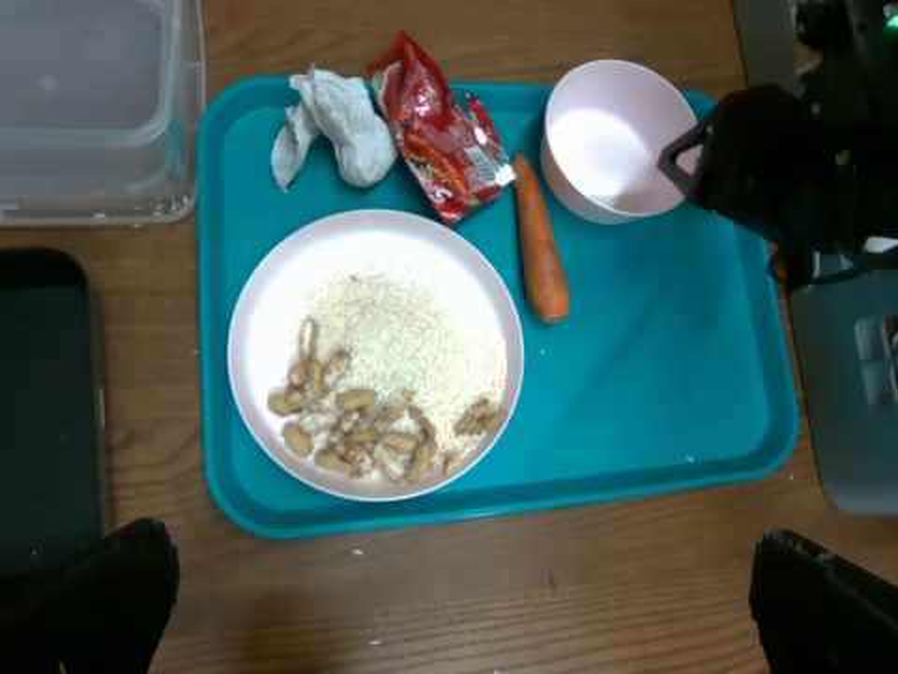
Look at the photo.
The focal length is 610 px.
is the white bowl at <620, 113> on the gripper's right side yes
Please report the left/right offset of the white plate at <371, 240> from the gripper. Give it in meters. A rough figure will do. left 0.06 meters
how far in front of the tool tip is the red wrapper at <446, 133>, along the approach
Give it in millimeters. 375 millimeters
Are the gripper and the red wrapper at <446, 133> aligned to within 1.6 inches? yes
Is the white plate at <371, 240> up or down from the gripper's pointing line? down
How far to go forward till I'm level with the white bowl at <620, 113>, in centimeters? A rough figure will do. 42 centimeters
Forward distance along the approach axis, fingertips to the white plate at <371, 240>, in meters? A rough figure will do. 0.32 meters
